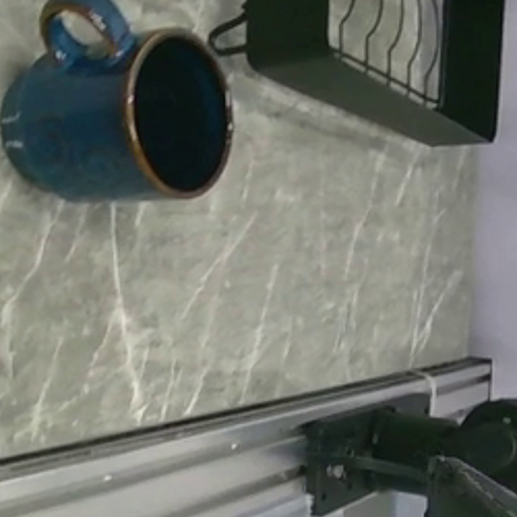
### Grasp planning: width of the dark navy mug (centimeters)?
Approximately 8.7 cm.

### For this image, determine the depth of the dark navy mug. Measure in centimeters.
About 29.0 cm.

